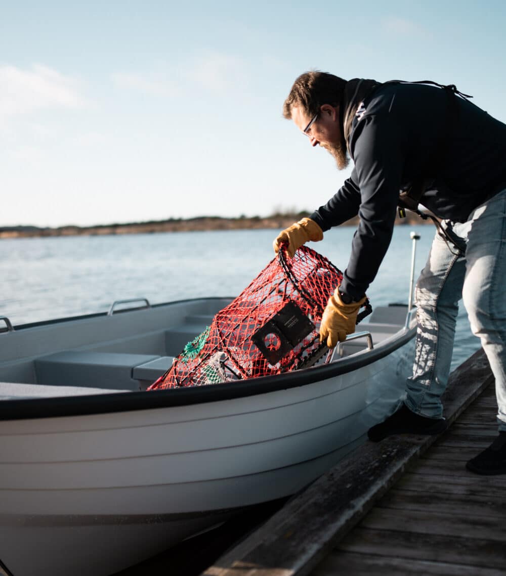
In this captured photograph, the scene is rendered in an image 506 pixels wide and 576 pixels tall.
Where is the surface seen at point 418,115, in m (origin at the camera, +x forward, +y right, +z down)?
(2.47, 0.72, -0.75)

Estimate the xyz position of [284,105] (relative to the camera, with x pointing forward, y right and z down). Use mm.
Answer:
(2779, 155, -891)

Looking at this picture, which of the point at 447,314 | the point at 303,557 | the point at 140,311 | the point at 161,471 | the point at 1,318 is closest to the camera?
the point at 303,557

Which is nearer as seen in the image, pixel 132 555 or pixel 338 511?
pixel 338 511

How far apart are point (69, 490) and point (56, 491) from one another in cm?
6

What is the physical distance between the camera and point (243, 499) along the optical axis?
2.85m

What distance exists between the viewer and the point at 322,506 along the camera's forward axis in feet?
7.87

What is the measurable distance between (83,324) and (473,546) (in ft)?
12.1

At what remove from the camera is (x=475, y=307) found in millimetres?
2631

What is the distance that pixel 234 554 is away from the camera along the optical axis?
208cm

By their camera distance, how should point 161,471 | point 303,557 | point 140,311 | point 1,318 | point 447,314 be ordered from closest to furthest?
point 303,557 → point 161,471 → point 447,314 → point 1,318 → point 140,311

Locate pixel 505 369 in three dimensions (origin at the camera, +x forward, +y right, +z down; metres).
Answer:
(2.65, 1.18, 0.38)

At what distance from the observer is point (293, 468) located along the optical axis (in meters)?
3.03

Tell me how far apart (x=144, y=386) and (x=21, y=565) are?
137cm

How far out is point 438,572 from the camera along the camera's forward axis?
201 centimetres

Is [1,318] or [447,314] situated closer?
[447,314]

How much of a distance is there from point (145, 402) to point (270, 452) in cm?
78

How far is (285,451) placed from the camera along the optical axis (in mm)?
2928

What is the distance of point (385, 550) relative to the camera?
2178mm

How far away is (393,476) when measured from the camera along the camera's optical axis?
8.93 ft

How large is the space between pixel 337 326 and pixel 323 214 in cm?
91

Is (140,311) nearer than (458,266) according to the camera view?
No

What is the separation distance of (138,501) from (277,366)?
3.24 ft
